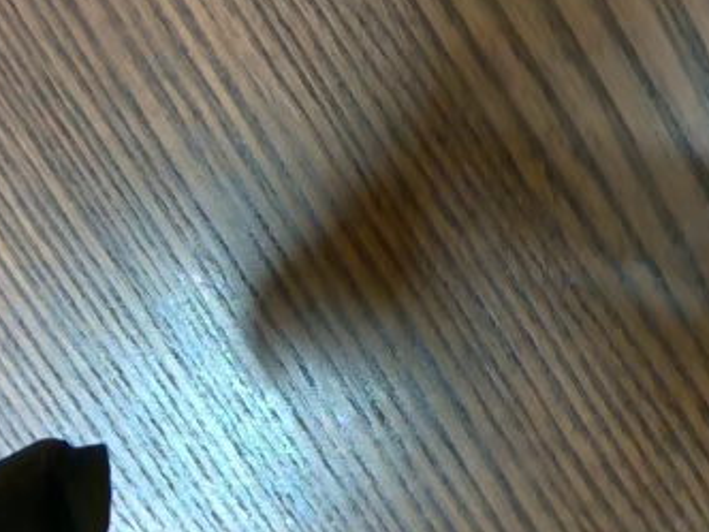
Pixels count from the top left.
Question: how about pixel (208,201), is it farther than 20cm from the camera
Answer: no

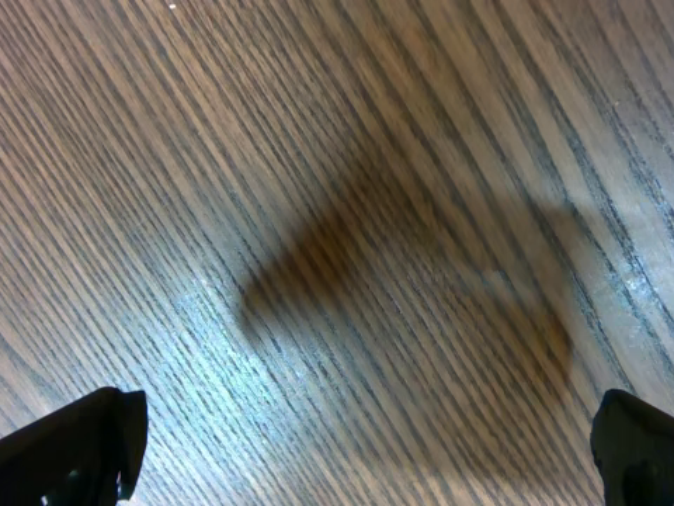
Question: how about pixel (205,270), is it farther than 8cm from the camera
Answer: yes

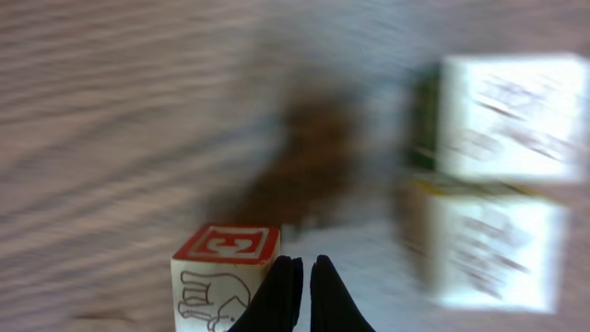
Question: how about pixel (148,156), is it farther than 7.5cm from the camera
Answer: yes

